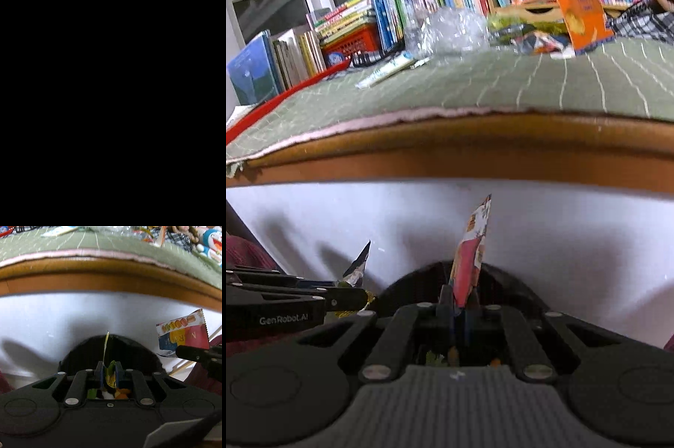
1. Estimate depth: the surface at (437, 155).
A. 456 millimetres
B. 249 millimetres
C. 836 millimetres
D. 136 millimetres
B. 249 millimetres
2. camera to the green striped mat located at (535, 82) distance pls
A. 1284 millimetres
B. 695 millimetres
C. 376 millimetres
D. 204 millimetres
D. 204 millimetres
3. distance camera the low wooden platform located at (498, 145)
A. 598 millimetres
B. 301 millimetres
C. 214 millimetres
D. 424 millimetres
C. 214 millimetres
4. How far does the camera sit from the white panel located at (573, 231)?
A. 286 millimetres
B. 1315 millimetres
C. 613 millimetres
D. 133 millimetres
A. 286 millimetres
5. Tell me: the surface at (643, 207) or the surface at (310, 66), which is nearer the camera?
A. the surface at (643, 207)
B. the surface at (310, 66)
A. the surface at (643, 207)
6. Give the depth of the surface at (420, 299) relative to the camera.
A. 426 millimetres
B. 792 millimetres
A. 426 millimetres
